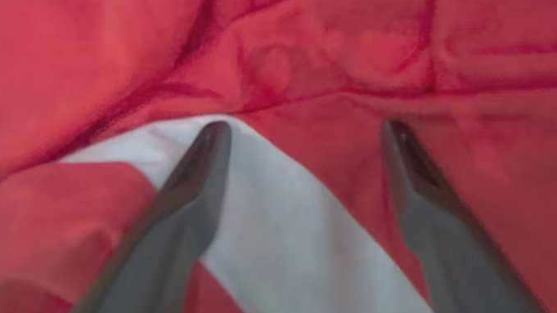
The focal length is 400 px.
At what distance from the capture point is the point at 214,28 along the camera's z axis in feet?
0.350

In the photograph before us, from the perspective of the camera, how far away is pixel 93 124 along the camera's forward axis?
11.7cm

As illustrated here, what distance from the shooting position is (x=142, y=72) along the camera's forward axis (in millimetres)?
107

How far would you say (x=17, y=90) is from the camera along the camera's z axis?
0.118 metres

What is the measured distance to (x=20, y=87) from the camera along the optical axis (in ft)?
0.385

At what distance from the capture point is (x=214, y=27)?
0.107 m

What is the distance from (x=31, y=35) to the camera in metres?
0.113

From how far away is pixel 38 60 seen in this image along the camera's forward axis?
115 millimetres

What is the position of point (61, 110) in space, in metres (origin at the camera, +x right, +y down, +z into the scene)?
(-0.059, -0.013, 0.115)

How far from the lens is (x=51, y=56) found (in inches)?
4.48

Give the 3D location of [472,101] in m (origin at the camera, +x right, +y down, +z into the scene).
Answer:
(0.047, -0.013, 0.092)
